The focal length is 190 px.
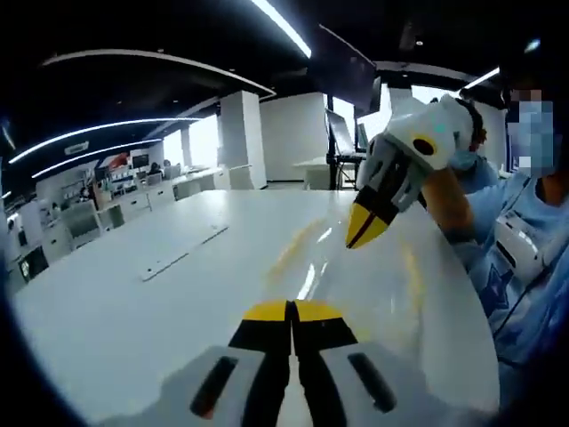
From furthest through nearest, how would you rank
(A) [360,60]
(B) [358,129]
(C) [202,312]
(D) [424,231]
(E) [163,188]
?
(E) [163,188] > (B) [358,129] > (A) [360,60] > (D) [424,231] > (C) [202,312]

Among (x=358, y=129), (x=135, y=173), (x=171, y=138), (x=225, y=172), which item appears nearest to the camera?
(x=358, y=129)

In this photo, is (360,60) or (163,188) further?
(163,188)

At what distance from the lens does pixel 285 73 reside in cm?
352.5

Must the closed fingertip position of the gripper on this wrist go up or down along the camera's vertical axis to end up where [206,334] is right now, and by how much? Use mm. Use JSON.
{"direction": "down", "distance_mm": 103}

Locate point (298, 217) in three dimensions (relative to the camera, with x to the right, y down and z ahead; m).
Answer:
(0.026, 0.015, 0.544)

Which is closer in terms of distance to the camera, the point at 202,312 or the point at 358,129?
the point at 202,312

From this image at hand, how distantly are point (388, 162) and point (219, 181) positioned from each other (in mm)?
3150

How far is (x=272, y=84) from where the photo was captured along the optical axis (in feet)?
13.17

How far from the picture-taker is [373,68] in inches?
36.02

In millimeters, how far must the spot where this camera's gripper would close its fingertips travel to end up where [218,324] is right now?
152

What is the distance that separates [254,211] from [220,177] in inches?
105.41

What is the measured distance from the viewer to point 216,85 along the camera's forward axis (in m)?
3.39

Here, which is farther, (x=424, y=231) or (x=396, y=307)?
(x=424, y=231)

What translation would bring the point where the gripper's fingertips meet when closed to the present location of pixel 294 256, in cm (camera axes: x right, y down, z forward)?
(1.3, 3.3, 22.5)

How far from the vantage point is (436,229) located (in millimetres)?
361

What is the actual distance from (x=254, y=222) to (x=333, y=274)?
12.23 inches

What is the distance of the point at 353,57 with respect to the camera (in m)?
0.77

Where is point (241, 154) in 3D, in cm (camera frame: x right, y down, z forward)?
(-115.1, -139.0, 425.7)

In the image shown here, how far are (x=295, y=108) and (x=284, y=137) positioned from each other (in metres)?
0.88

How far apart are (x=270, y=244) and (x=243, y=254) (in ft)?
0.22

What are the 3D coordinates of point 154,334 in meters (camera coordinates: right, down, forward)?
(-0.186, 0.168, 0.165)

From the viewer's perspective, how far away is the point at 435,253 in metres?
0.28

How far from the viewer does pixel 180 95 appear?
3.21 m

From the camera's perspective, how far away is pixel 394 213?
187 mm

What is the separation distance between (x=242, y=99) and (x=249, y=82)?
48.3 cm

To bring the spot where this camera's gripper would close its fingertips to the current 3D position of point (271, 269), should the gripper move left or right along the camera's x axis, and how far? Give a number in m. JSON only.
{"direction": "left", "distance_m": 0.028}
